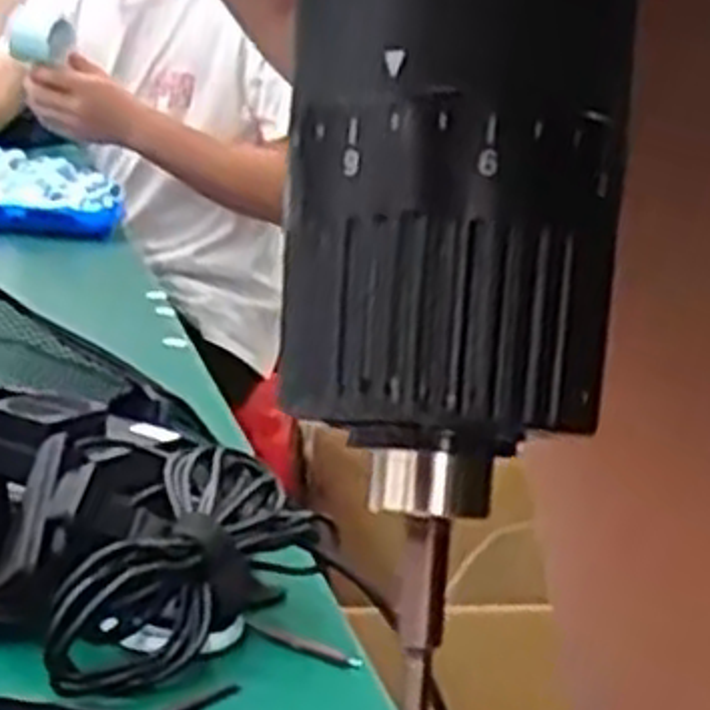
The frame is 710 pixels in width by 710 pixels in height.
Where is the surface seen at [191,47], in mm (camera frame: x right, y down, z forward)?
(-225, -418, 1875)

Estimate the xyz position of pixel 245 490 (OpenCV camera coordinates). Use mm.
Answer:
(-46, 57, 562)

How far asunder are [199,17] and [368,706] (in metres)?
1.514

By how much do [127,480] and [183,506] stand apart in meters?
0.050

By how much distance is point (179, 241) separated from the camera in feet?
6.073

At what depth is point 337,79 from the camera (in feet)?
0.456

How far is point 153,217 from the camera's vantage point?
1.849 m

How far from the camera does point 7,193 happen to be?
148.0cm

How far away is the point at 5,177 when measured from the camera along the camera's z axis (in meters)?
1.506

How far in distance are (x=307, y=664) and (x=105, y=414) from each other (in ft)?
0.540

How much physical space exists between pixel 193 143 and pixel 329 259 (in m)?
1.632

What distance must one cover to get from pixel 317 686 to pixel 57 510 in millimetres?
121

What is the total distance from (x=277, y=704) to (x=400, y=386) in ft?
1.271

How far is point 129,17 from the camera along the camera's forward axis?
1882mm

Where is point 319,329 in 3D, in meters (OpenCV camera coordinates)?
(-0.004, -0.002, 0.137)

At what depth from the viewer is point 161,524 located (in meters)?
0.519

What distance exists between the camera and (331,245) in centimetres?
13.8

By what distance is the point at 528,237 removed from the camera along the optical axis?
0.433 ft
